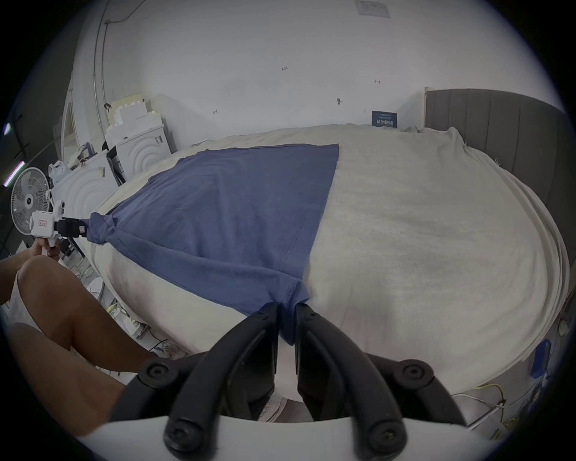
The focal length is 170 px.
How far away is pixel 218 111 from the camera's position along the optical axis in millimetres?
1105

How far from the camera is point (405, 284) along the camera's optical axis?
115mm

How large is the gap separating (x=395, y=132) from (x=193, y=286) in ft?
2.59

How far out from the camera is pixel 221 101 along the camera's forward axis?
3.410 ft

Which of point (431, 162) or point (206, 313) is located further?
point (431, 162)

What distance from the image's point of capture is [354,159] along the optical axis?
335 mm

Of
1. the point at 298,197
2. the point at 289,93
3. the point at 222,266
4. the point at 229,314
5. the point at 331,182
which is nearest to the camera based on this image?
the point at 229,314

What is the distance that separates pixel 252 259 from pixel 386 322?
0.425 ft

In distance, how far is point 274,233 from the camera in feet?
0.61

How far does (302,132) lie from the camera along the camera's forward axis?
68.0cm

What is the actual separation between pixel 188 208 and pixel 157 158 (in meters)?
1.53

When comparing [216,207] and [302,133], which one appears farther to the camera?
[302,133]

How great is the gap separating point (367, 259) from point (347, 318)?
0.189 ft

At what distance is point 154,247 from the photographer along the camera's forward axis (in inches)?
7.33

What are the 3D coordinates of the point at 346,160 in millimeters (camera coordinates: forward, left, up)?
(334, -126, 152)

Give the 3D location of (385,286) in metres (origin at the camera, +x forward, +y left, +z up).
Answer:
(0.119, -0.078, -0.045)

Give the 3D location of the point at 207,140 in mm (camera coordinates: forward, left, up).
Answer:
(1281, 722, 809)

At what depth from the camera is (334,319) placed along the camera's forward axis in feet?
0.36

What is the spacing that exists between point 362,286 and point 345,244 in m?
0.05

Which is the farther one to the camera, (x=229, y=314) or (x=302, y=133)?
(x=302, y=133)

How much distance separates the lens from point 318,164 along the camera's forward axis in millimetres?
319

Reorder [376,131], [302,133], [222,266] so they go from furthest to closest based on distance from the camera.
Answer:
[302,133] → [376,131] → [222,266]

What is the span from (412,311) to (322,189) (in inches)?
7.81
